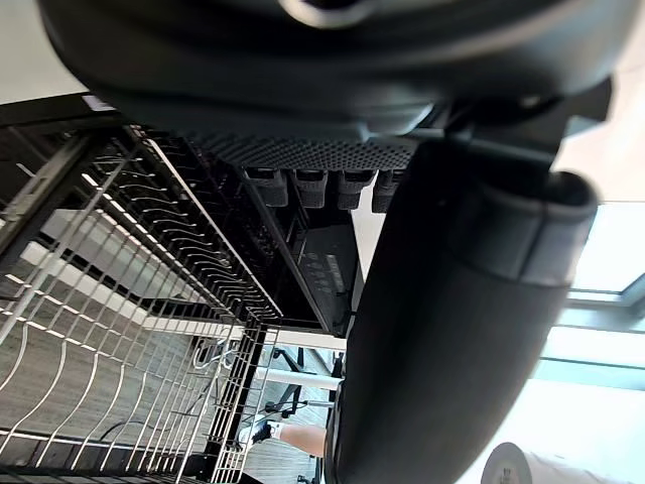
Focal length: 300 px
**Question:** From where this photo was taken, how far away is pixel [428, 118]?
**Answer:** 0.049 meters

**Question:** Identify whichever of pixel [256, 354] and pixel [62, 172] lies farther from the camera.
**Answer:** pixel [256, 354]

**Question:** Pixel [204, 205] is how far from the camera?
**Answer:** 0.395 meters

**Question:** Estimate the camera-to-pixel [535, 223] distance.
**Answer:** 0.040 meters

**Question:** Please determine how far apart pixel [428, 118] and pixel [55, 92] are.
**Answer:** 0.367 meters

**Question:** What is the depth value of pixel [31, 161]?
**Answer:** 0.347 meters

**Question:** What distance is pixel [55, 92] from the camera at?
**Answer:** 0.265 meters

